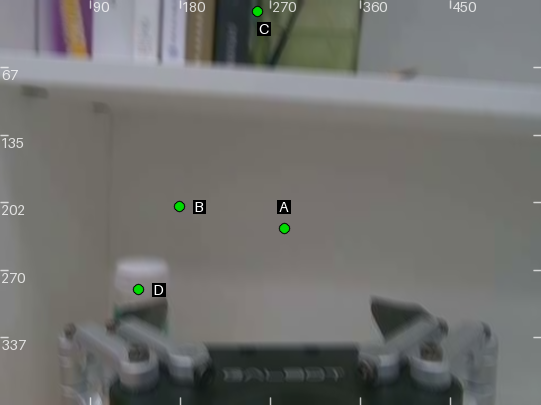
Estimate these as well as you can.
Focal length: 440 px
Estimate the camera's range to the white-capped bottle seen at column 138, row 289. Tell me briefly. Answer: Roughly 307mm.
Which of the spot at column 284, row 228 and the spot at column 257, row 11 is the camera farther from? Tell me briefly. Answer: The spot at column 284, row 228, by depth.
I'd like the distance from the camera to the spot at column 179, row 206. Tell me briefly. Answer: 522mm or so.
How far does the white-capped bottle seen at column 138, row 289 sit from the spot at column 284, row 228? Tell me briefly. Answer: ~251mm
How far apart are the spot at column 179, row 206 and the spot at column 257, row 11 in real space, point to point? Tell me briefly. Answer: Roughly 244mm.
